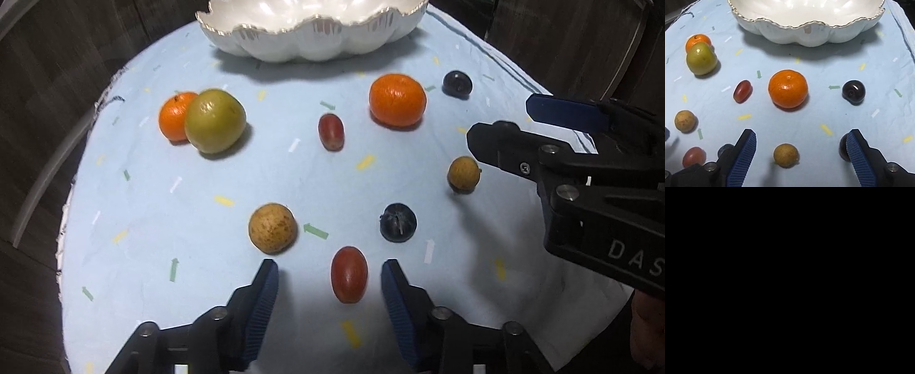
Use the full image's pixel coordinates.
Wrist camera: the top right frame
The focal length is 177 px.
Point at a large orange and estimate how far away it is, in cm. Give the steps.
Location: (788, 89)
Opposite edges: (767, 89), (808, 89)
Size in pixels = 808 − 767 = 41 px
Physical size ≈ 4.4 cm
Depth = focal length × physical size / size in pixels = 177 × 4.4 / 41 = 19.0 cm
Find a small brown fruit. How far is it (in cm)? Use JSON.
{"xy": [786, 155], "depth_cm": 15.1}
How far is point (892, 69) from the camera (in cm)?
24.2
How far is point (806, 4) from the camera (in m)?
0.369
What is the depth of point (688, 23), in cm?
34.0
